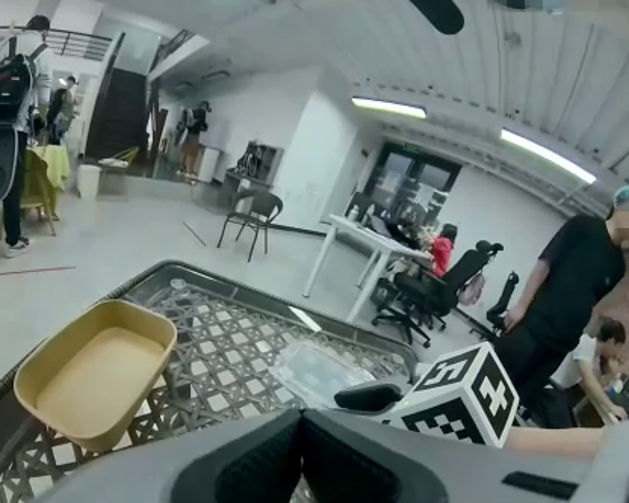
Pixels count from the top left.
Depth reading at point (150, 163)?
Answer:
456 centimeters
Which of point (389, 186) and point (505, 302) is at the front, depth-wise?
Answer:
Point (505, 302)
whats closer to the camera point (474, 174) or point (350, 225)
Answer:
Point (350, 225)
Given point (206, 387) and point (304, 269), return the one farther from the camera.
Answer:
Point (304, 269)
